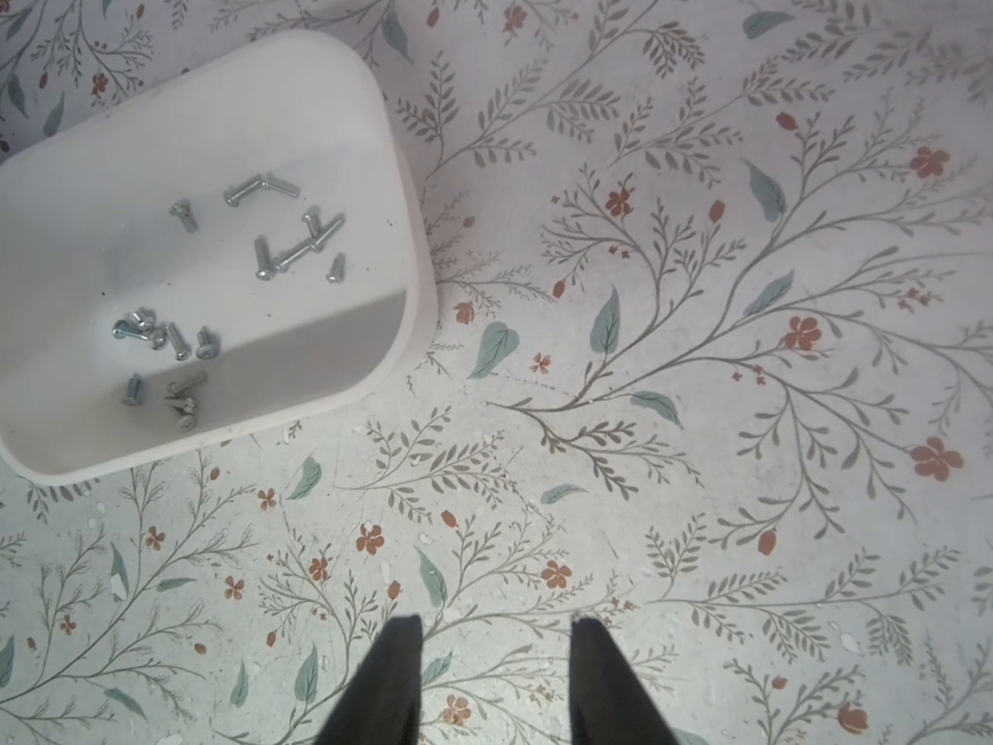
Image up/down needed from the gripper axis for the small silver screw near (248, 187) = up
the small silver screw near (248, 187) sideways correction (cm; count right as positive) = -15
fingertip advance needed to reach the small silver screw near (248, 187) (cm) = 24
